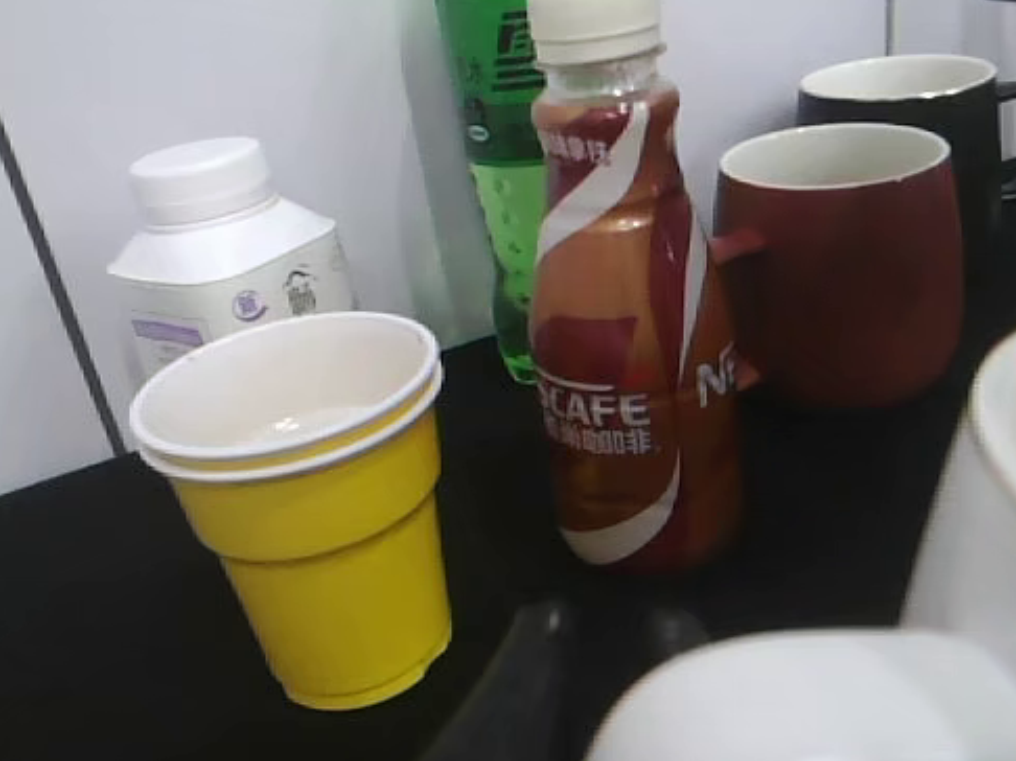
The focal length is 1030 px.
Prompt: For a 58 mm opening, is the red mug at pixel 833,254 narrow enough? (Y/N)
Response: N

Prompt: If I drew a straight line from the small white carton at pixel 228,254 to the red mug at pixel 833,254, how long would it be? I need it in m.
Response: 0.185 m

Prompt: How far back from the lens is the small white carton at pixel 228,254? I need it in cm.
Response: 29.2 cm

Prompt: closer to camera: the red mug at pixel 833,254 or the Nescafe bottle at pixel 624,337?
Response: the Nescafe bottle

